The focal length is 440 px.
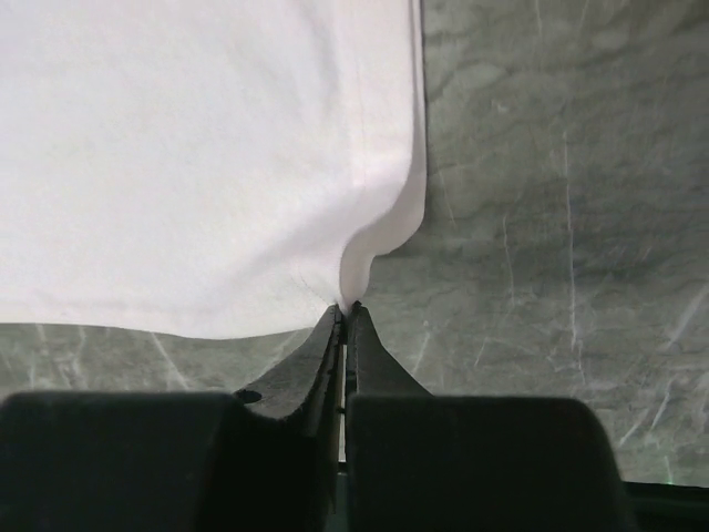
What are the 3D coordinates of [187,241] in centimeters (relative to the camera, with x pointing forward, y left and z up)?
(20.0, 8.1, 1.0)

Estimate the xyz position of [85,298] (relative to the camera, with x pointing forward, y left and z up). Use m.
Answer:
(0.231, 0.149, -0.019)

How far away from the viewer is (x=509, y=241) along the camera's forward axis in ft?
0.549

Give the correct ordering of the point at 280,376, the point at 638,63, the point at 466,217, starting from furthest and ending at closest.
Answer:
the point at 466,217
the point at 638,63
the point at 280,376

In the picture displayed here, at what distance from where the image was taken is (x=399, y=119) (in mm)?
156

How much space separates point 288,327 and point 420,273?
71mm

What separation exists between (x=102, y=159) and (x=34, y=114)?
1.34 inches

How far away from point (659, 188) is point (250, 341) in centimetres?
18.5

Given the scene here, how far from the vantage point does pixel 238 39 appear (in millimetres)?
157

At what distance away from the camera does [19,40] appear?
0.175 m

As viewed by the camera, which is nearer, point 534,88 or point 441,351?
point 534,88

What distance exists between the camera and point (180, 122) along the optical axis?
0.175m

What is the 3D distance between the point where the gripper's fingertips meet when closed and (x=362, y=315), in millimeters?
18

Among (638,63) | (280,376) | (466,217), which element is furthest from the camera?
(466,217)

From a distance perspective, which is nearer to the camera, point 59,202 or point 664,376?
point 664,376

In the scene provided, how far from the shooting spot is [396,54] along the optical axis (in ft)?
0.484

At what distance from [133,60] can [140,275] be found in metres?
0.100

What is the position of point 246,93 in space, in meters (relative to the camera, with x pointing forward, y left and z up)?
(0.165, 0.044, 0.065)

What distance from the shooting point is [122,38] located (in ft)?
0.542

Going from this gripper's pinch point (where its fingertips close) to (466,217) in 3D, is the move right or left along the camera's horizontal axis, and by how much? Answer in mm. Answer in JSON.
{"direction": "right", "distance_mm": 45}

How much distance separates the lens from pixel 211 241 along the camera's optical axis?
0.647 ft

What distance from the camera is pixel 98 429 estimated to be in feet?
0.106

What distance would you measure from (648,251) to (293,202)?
0.449 feet

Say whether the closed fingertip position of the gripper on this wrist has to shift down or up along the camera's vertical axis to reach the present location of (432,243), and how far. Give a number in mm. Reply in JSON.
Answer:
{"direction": "up", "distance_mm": 27}

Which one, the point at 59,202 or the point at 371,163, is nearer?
the point at 371,163

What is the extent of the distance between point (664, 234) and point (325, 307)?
0.136 metres

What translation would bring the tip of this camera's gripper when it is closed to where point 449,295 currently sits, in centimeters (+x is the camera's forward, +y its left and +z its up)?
(3.4, -4.1, 0.5)
